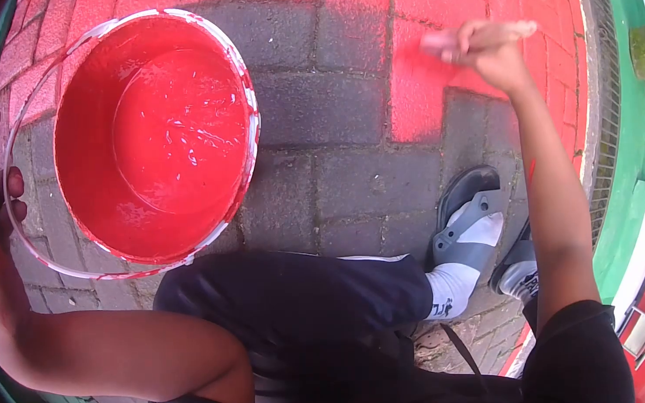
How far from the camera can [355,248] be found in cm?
42.1

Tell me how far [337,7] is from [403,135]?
0.216 metres

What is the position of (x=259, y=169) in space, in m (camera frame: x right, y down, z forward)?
(-0.085, -0.042, 0.352)

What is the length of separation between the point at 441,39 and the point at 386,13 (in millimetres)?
101

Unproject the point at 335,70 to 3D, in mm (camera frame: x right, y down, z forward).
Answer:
(12, -177, 334)

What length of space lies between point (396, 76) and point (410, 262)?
0.930 ft

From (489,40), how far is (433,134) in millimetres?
190

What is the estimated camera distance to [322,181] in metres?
0.375

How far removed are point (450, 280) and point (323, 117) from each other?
1.001ft

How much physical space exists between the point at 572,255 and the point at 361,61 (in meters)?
0.381

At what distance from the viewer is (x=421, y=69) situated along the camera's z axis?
352mm

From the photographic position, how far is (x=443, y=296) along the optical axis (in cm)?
36.3

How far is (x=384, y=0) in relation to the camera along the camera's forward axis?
31.2 cm

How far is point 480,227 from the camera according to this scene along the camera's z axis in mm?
386

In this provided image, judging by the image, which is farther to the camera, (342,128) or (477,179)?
(477,179)

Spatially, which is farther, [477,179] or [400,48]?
[477,179]

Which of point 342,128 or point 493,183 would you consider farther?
point 493,183

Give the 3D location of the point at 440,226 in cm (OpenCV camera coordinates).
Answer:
(20.4, 4.4, 43.6)

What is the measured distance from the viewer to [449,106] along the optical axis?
387 mm

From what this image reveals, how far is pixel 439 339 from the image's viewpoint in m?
0.585

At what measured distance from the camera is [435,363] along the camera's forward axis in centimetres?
60.8
